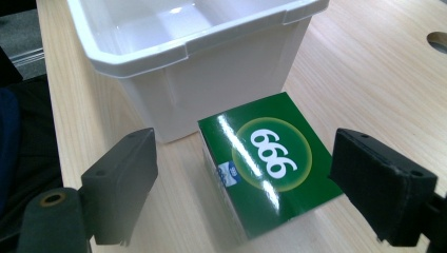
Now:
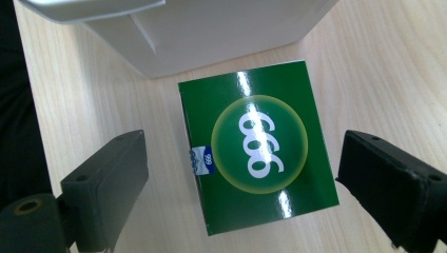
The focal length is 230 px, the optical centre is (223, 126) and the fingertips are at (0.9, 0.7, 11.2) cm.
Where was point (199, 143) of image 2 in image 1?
[223, 160]
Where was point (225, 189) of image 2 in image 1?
[253, 192]
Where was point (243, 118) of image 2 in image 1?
[253, 135]
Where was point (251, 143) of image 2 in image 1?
[264, 152]
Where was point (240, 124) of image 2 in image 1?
[252, 140]
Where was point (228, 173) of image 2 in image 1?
[252, 178]
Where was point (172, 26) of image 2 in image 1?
[189, 81]
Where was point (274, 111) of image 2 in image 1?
[276, 126]
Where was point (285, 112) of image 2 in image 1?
[284, 126]
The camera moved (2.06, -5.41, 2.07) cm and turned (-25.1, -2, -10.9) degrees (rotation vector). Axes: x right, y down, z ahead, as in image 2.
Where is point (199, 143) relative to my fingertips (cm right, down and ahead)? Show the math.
In image 1: (223, 160)
Lens distortion: small
Without the rotation = (223, 160) rotated by (25.1, 2, 10.9) degrees = (235, 58)
Disparity in y = 58 - 143 = -85 px
Pixels from centre = 58 - 126 = -68 px
Depth = (focal length · move down - pixels from centre · move ahead) / disparity = (230 · (-5.41) - (-68) · 2.07) / (-85) = (-1244.3 - (-140.76)) / (-85) = -1103.54 / (-85) = 13.0 cm
Right of the camera = (x - centre x) · depth / focal length = (199 - 223) · 13.0 / 230 = -1.4 cm
Down from the camera = (y - centre y) · depth / focal length = (143 - 126) · 13.0 / 230 = 1.0 cm
From the fingertips = (right, down, depth) - fingertips = (-1.4, 1.0, 13.0) - (0.9, 0.7, 11.2) = (-2.3, 0.3, 1.8) cm
If I closed now, would that point be between the fingertips? maybe
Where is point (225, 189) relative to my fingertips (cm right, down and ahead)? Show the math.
In image 1: (253, 192)
Lens distortion: small
Without the rotation = (253, 192) rotated by (25.1, 2, 10.9) degrees = (257, 95)
Disparity in y = 95 - 189 = -94 px
Pixels from centre = 95 - 126 = -31 px
Depth = (focal length · move down - pixels from centre · move ahead) / disparity = (230 · (-5.41) - (-31) · 2.07) / (-94) = (-1244.3 - (-64.17)) / (-94) = -1180.13 / (-94) = 12.6 cm
Right of the camera = (x - centre x) · depth / focal length = (225 - 223) · 12.6 / 230 = 0.1 cm
Down from the camera = (y - centre y) · depth / focal length = (189 - 126) · 12.6 / 230 = 3.5 cm
From the fingertips = (right, down, depth) - fingertips = (0.1, 3.5, 12.6) - (0.9, 0.7, 11.2) = (-0.8, 2.8, 1.4) cm
If I closed now, would that point be between the fingertips? no
